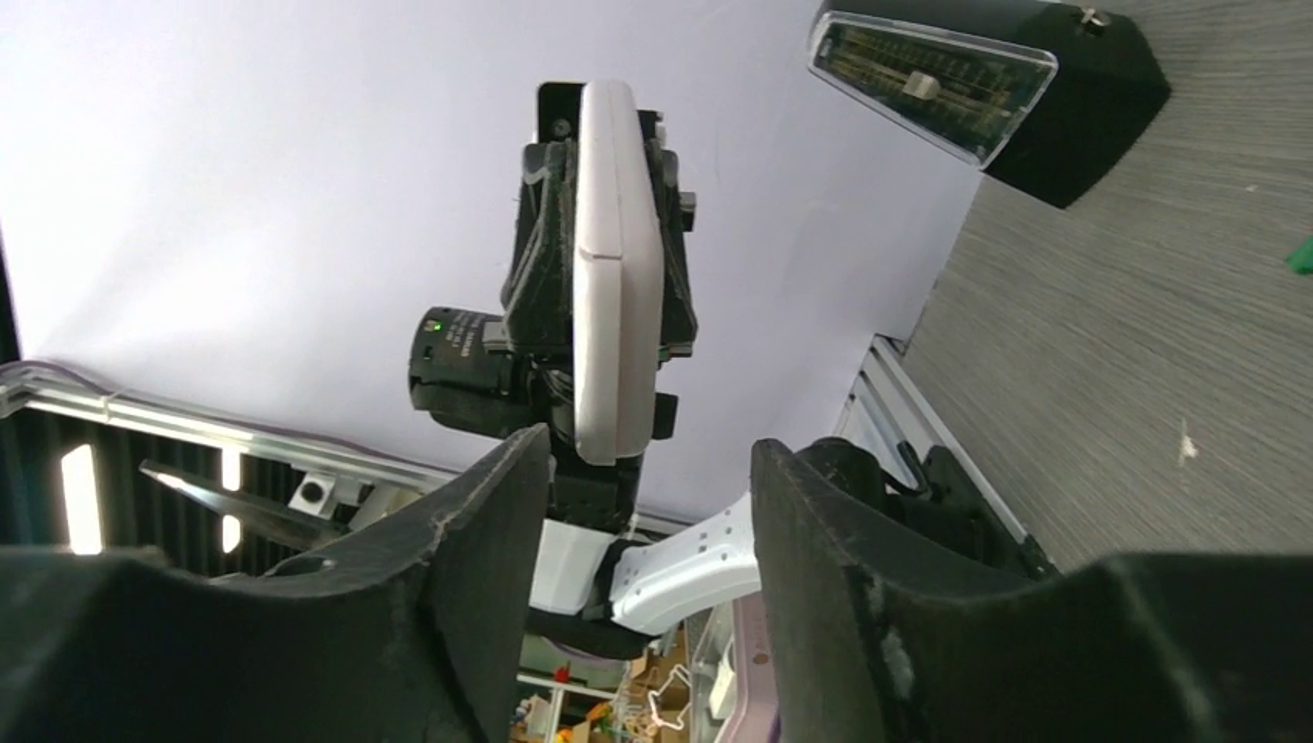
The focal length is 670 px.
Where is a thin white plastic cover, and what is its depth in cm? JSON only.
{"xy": [617, 231], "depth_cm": 12.4}
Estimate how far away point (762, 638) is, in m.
0.77
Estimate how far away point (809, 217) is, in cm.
67.1
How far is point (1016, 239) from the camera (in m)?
0.50
